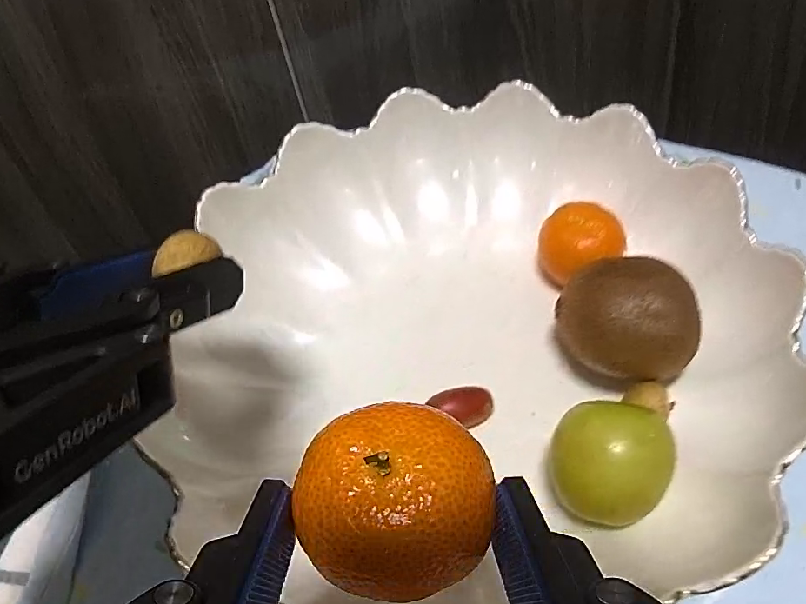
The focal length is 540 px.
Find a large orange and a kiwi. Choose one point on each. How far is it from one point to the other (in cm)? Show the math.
Large orange: pixel (395, 501), depth ≈ 10.0 cm
Kiwi: pixel (628, 318), depth ≈ 19.4 cm
Gap in the image plane ≈ 10.0 cm
Depth gap = 19.4 - 10.0 = 9.4 cm
Distance = √(gap in the image plane² + depth gap²) = √(10.0² + 9.4²) = 13.7 cm
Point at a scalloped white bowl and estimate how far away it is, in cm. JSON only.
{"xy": [715, 205], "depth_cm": 21.4}
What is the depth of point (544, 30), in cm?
44.9
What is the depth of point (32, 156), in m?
0.37
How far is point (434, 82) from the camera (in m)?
0.46
